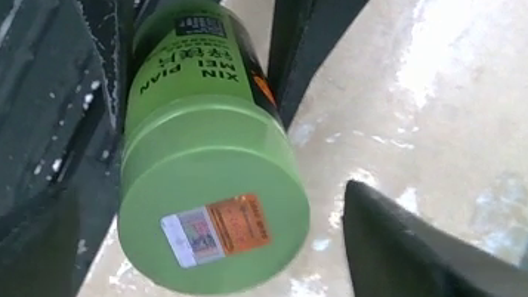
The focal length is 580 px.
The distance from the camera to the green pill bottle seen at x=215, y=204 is 14.3 centimetres.
